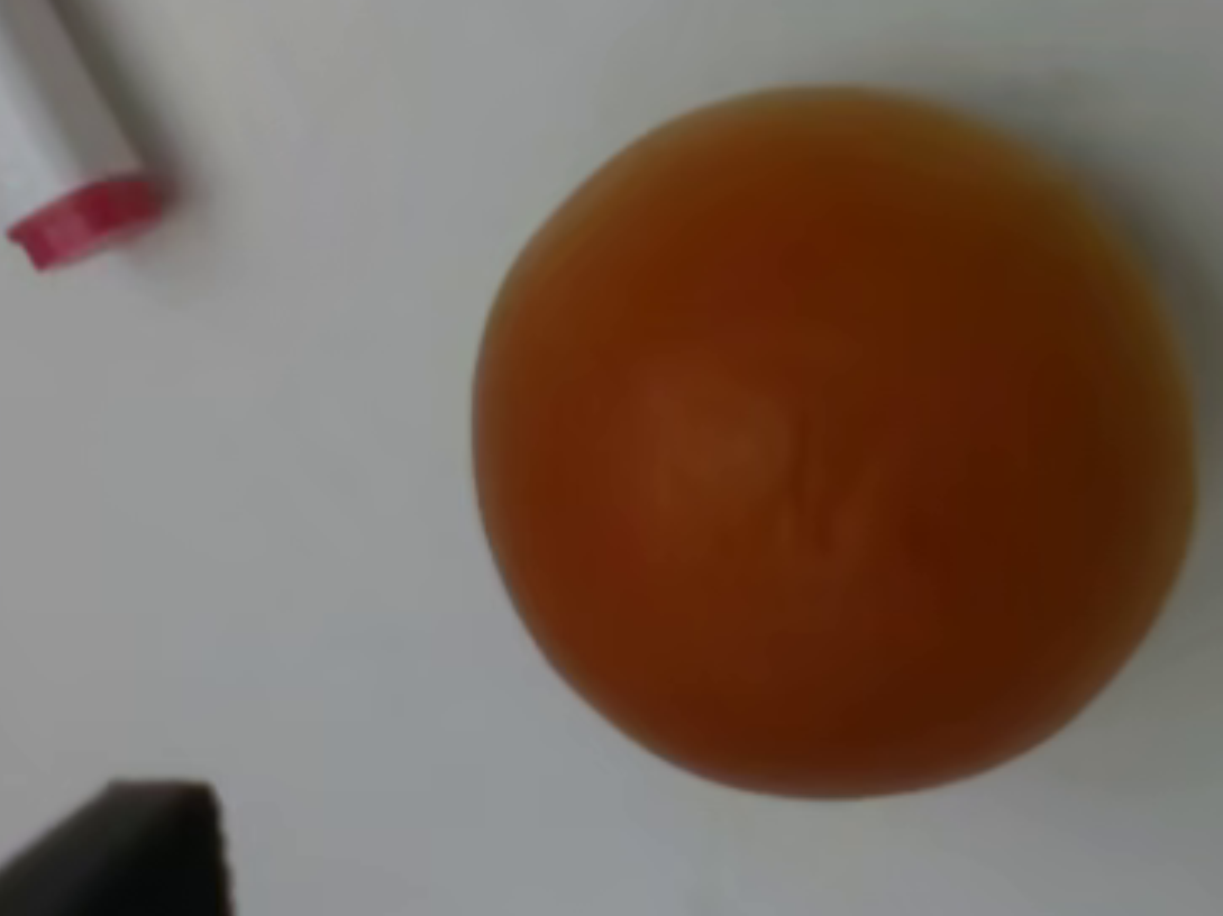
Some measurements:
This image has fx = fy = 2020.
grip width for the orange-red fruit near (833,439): 6.3 cm.
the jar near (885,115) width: Not in the image.
